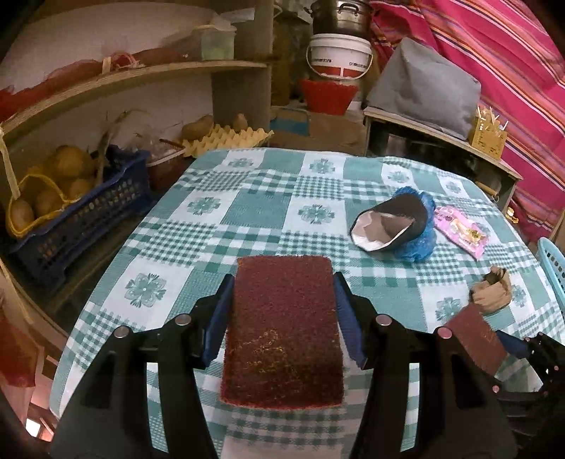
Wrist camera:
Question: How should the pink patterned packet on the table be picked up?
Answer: Grip it gently by an edge so the packet isn't crushed or torn.

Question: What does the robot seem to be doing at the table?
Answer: Handling a dark brown rectangular item

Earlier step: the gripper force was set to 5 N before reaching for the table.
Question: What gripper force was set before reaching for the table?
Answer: The gripper force was set to 5 N.

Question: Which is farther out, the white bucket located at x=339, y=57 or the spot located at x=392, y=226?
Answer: white bucket

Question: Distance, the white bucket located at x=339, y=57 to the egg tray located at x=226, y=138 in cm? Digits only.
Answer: 61.6

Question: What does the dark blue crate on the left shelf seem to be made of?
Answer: It seems to be made of plastic.

